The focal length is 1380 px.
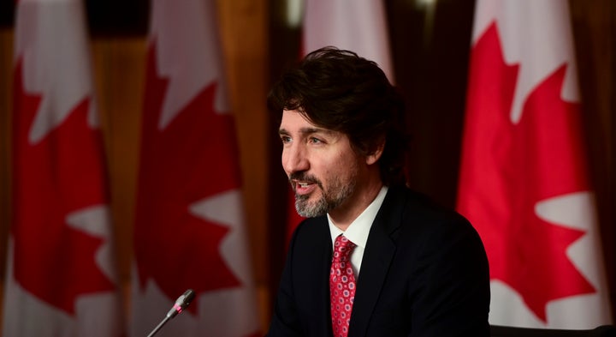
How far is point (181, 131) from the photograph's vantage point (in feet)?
19.2

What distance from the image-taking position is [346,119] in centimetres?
329

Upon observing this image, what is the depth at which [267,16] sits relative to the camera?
7262mm

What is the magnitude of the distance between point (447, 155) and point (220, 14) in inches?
57.0

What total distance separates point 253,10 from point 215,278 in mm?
1987

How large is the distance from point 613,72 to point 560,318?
5.98 feet

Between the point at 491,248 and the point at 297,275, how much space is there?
1.69m

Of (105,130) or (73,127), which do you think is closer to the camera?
(73,127)

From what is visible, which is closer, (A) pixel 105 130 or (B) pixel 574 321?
(B) pixel 574 321

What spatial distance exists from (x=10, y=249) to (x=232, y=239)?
965mm

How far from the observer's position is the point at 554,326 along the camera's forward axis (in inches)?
198

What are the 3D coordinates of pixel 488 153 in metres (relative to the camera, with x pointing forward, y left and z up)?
(5.23, -0.68, 0.06)

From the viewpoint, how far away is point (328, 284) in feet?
11.5

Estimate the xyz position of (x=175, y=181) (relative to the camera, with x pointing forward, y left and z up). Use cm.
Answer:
(585, 56, -5)

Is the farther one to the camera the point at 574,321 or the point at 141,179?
the point at 141,179

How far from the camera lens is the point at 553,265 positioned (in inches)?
197

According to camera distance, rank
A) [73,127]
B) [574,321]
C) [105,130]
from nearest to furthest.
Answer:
[574,321] → [73,127] → [105,130]

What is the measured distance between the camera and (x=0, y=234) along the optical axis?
744 cm

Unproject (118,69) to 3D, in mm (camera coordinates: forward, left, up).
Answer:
(7461, 1024, 532)

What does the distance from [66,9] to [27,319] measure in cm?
132

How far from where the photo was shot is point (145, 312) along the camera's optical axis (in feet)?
19.2

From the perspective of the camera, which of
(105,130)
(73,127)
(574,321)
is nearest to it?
(574,321)

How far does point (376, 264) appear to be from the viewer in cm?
329
